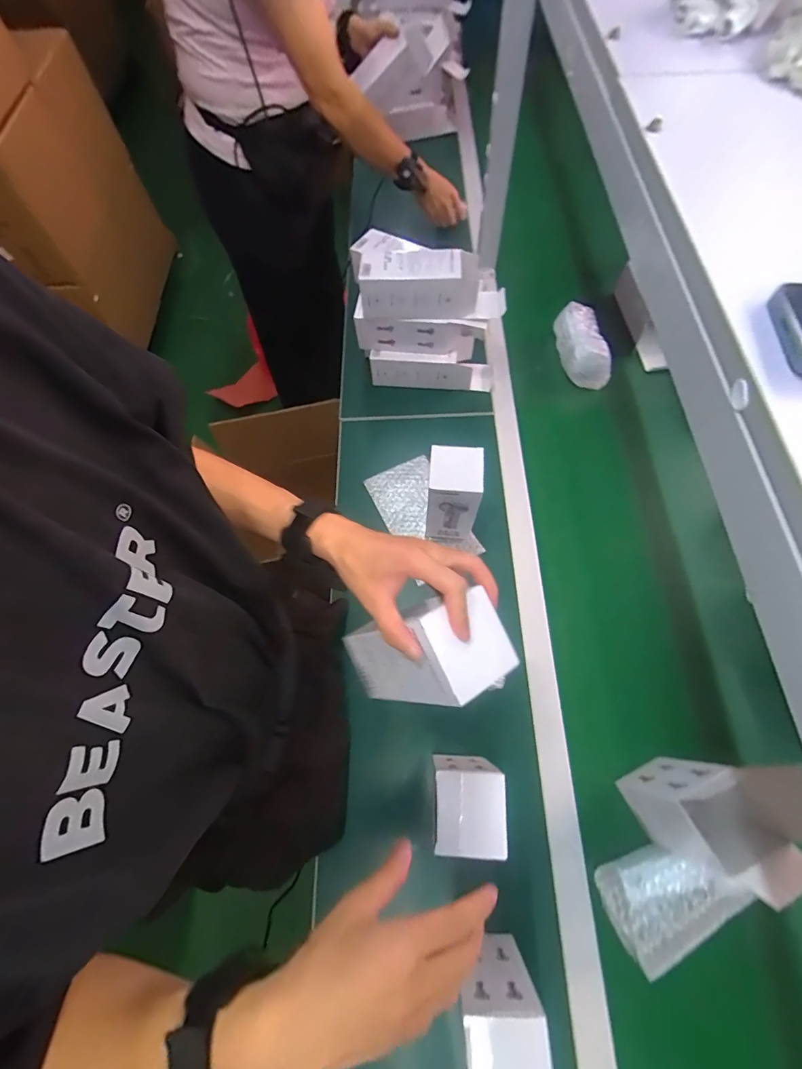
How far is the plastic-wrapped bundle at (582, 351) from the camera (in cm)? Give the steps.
Edges: (568, 302), (597, 390)
True span ≈ 18.7 cm
Apparent span = sqrt((597 - 568)^2 + (390 - 302)^2) = 93 px
Focal length ≈ 430 px
Distance = focal length * true span / apparent span = 430 * 18.7 / 93 = 86.5 cm
